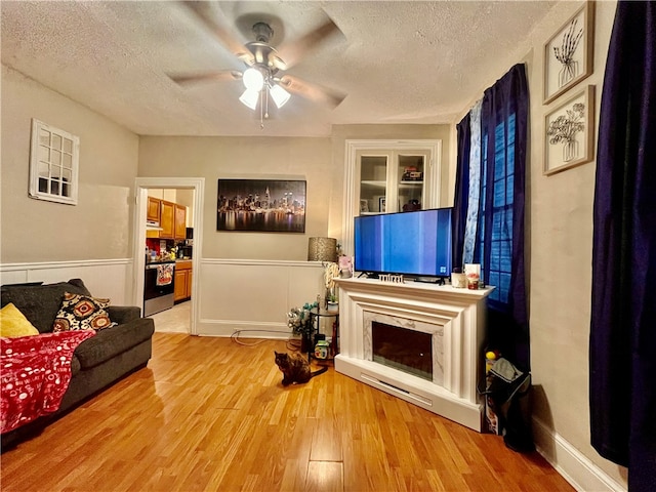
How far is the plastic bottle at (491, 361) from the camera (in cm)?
182.2
